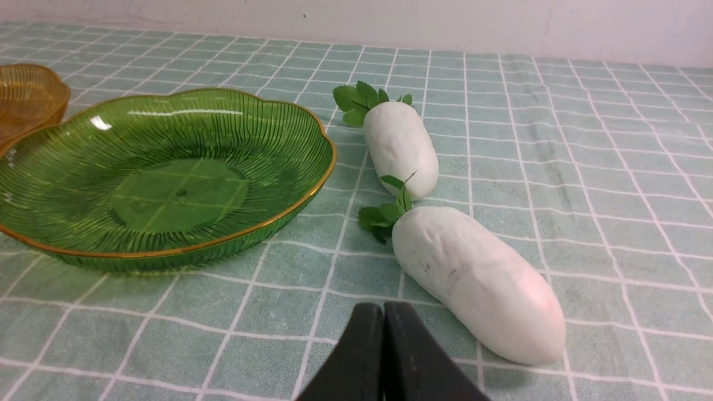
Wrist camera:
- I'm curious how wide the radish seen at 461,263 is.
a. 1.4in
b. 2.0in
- b
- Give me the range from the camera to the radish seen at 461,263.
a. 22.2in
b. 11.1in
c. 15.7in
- b
